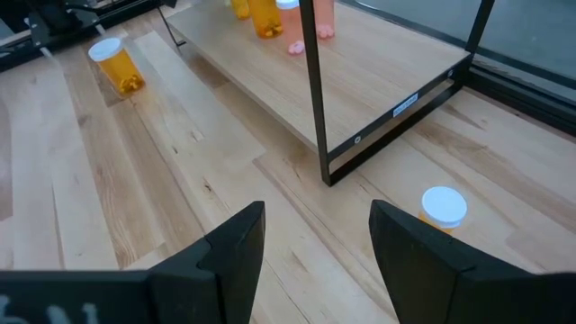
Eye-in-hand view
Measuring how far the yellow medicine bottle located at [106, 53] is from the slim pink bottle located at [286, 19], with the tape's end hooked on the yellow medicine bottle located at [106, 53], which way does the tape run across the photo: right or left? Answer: right
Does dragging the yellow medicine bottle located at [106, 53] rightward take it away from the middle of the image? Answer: no
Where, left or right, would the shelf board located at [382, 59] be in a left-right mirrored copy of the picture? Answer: left
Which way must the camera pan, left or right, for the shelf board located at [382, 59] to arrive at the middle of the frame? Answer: right
